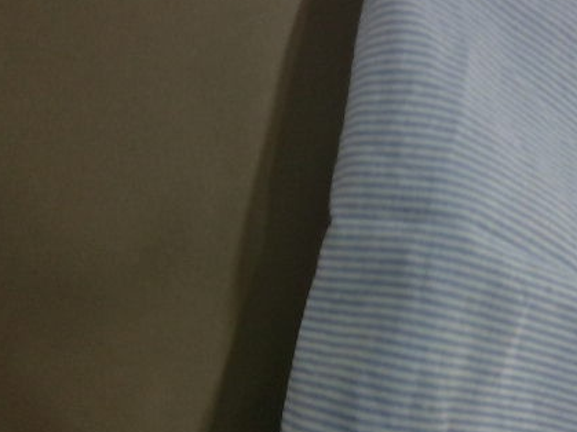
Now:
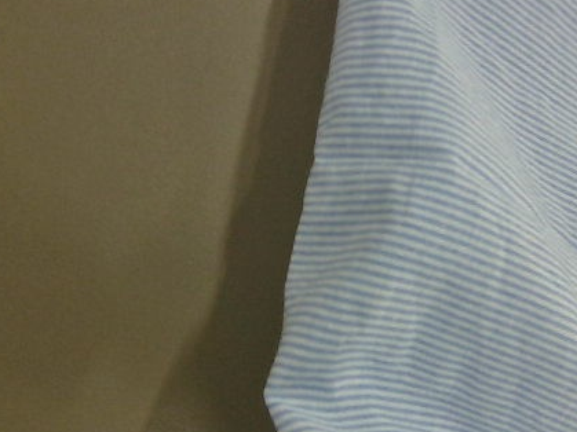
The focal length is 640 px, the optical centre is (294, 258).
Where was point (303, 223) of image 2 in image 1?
[314, 288]
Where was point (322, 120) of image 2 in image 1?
[335, 176]
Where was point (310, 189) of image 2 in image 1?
[322, 251]
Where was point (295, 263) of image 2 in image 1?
[305, 330]
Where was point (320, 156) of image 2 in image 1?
[333, 216]
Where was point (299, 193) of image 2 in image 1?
[313, 250]
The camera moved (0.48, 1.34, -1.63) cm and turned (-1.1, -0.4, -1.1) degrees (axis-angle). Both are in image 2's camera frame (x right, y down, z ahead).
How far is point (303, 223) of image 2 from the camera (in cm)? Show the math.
Same point in image 1: (314, 288)
Lens distortion: small
Without the rotation = (314, 288) rotated by (1.1, 0.4, 1.1) degrees = (318, 276)
Shift in y = 276 - 223 = 53 px
Pixels from centre = 276 - 258 = 18 px
Depth = (focal length * move down - pixels from centre * move ahead) / shift = (640 * 1.34 - 18 * (-1.63)) / 53 = (857.6 - (-29.34)) / 53 = 886.94 / 53 = 16.7 cm
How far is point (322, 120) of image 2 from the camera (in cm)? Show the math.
Same point in image 1: (335, 176)
Lens distortion: small
Without the rotation = (335, 176) rotated by (1.1, 0.4, 1.1) degrees = (341, 164)
Shift in y = 164 - 120 = 44 px
Pixels from centre = 164 - 258 = -94 px
Depth = (focal length * move down - pixels from centre * move ahead) / shift = (640 * 1.34 - (-94) * (-1.63)) / 44 = (857.6 - 153.22) / 44 = 704.38 / 44 = 16.0 cm
